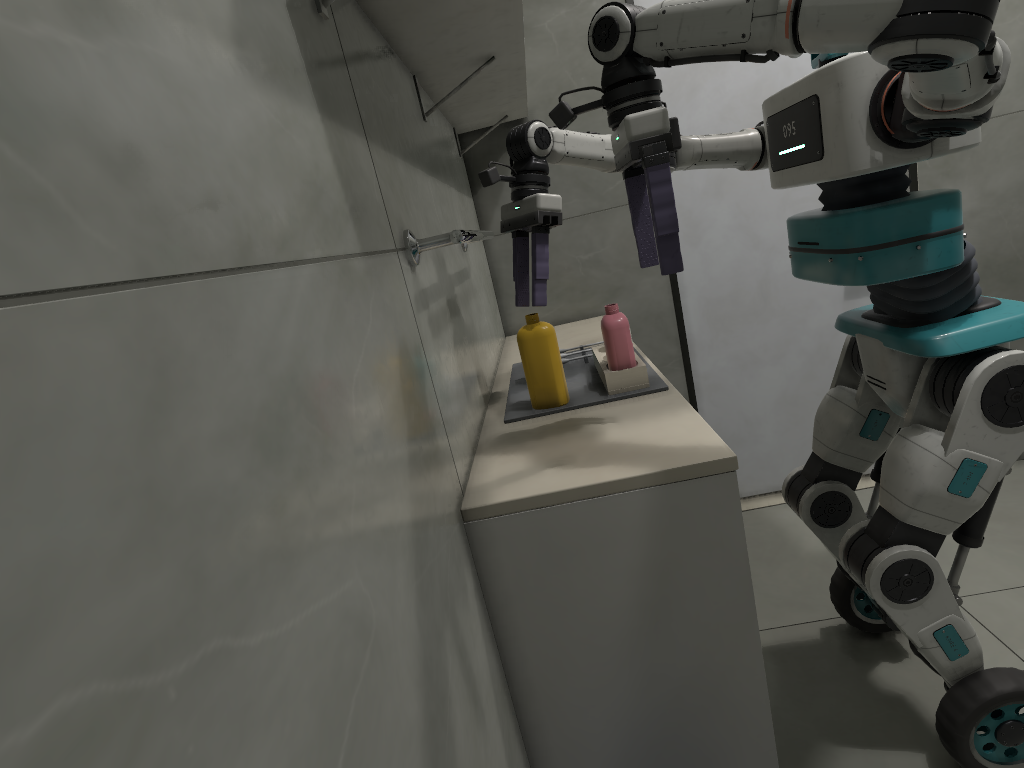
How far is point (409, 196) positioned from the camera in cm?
84.3

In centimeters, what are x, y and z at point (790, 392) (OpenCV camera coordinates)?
(97.3, 3.0, 202.5)

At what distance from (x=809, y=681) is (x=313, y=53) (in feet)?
4.999

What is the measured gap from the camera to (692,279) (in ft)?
6.364

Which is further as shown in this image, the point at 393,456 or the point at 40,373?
the point at 393,456

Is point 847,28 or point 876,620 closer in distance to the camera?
point 847,28

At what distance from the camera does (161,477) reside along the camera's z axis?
0.231 m

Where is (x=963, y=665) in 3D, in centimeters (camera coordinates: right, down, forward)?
(78.5, 49.0, 100.8)

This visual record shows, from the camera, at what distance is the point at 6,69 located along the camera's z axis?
19.9cm

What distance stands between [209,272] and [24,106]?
10.3 cm

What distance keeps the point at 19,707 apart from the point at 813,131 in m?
1.063

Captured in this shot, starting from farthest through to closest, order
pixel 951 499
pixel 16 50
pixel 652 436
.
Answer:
1. pixel 951 499
2. pixel 652 436
3. pixel 16 50

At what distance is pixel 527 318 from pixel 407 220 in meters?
0.285

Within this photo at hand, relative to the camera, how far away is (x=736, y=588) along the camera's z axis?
0.741 metres

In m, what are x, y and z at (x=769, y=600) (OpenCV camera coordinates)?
(0.711, 0.598, 1.601)

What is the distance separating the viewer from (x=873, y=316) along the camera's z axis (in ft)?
3.496

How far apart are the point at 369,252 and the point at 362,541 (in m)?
0.303

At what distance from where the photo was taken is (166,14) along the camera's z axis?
30.6cm

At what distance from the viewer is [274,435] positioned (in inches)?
12.77

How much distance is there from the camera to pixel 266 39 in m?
0.434

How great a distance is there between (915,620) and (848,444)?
0.339 m

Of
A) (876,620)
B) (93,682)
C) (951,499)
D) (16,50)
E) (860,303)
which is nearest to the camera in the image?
(93,682)

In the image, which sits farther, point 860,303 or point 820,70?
point 860,303
